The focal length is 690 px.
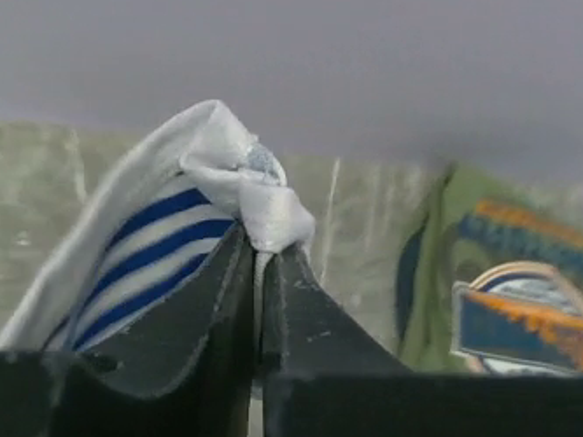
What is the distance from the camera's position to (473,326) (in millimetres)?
623

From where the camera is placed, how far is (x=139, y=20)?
0.42 metres

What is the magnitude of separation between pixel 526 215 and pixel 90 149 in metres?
0.42

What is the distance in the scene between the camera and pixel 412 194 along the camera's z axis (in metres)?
0.69

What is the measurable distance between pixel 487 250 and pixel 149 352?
604mm

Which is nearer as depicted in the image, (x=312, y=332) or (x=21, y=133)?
(x=312, y=332)

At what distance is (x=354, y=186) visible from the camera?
66.3cm

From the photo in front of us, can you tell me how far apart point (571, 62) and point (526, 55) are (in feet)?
0.14

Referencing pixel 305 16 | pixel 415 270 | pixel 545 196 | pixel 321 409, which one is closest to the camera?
pixel 321 409

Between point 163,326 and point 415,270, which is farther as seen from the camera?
point 415,270

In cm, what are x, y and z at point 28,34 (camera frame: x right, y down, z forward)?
(-16.5, -11.6, 42.2)

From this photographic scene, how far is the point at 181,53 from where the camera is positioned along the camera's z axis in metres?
0.46

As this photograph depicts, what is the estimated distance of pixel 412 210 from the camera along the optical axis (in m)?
0.69

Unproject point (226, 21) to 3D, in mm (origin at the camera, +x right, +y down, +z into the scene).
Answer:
(-41, -125, 426)

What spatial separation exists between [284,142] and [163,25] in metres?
0.20

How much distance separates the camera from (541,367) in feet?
2.10

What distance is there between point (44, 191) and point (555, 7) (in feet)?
1.27

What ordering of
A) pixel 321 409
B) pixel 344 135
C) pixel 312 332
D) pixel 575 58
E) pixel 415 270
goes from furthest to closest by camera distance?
1. pixel 415 270
2. pixel 344 135
3. pixel 575 58
4. pixel 312 332
5. pixel 321 409

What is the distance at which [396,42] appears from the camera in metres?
0.47

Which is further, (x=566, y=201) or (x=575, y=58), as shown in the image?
(x=566, y=201)

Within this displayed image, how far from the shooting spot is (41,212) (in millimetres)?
513

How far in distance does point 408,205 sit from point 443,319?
4.99 inches

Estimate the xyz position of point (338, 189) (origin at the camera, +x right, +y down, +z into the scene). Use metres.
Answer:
(0.045, -0.028, 0.653)
